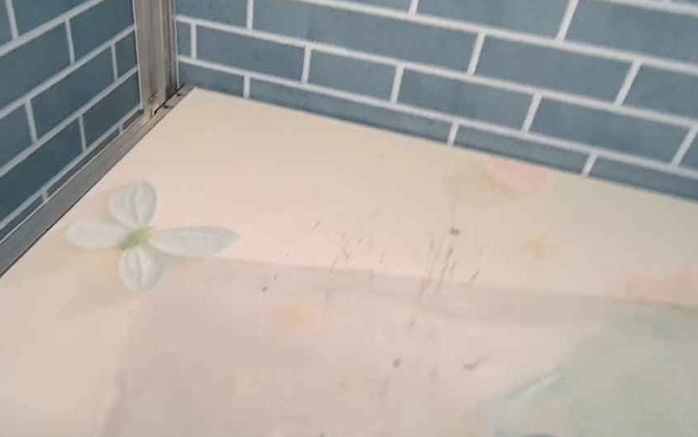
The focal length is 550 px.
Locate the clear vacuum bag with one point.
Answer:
(347, 410)

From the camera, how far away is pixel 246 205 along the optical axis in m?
0.41

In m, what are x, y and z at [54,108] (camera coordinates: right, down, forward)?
(-0.254, -0.088, 0.440)

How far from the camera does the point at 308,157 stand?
0.47 metres

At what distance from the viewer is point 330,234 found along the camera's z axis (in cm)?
40.2

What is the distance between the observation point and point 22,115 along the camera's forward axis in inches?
15.86

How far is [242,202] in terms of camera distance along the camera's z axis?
0.41m

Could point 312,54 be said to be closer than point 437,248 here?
No

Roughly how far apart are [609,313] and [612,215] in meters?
0.12

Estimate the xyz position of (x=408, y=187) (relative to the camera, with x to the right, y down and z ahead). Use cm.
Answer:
(4.4, -2.3, 45.7)

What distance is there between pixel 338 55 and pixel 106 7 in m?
0.23

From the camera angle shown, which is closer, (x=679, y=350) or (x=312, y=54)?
(x=679, y=350)

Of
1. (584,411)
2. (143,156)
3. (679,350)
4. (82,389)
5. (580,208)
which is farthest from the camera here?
(580,208)

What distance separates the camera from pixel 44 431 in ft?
0.83

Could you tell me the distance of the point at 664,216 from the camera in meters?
0.48

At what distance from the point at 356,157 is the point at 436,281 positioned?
0.14 m

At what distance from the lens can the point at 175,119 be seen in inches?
18.96

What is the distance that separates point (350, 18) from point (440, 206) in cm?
19.6
